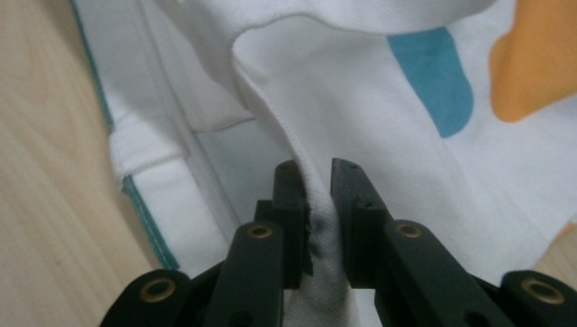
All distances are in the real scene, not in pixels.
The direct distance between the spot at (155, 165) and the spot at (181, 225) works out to 27mm.
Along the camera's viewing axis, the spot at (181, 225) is 111mm out.
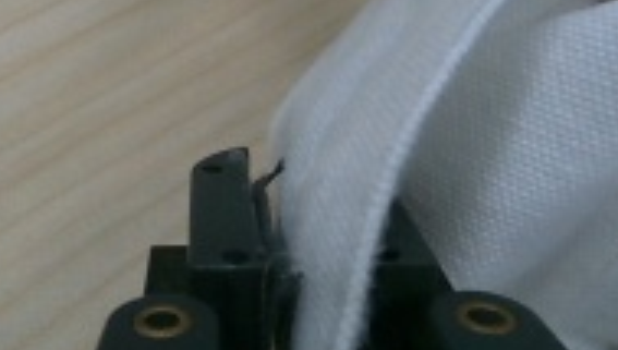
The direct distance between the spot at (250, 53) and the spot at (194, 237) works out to 107mm.
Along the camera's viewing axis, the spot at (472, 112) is 109mm out.
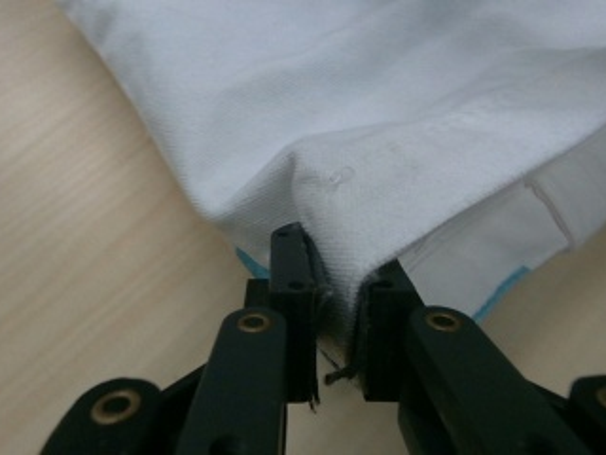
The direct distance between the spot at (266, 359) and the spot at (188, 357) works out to 98mm.
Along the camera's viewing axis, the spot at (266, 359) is 61mm out.
